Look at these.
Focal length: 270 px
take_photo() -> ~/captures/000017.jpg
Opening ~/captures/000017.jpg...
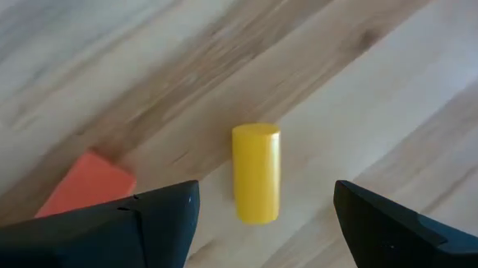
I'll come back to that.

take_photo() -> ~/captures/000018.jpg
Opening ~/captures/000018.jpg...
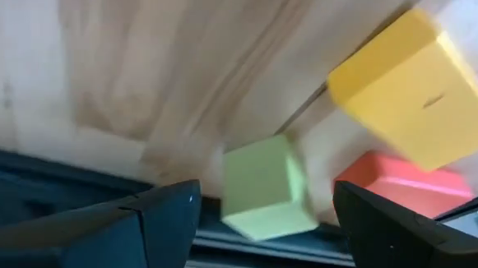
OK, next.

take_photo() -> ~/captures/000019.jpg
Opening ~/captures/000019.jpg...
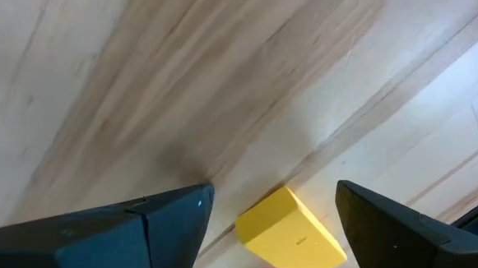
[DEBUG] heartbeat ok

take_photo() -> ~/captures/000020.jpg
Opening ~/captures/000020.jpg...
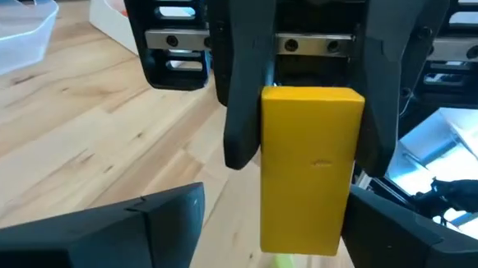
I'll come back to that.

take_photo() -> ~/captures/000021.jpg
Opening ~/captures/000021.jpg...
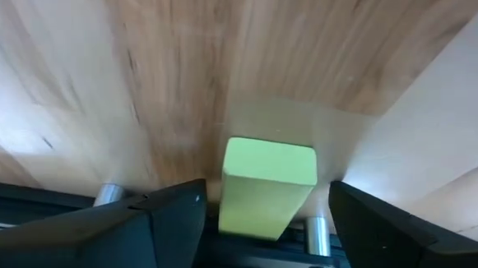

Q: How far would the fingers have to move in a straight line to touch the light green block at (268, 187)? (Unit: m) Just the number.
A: 0.020
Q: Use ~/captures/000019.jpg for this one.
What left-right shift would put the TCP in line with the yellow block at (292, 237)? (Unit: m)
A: 0.010 right
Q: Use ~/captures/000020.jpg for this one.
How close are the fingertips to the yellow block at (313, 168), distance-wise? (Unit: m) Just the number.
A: 0.029
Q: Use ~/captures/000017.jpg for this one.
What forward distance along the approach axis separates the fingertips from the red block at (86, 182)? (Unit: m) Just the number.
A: 0.022
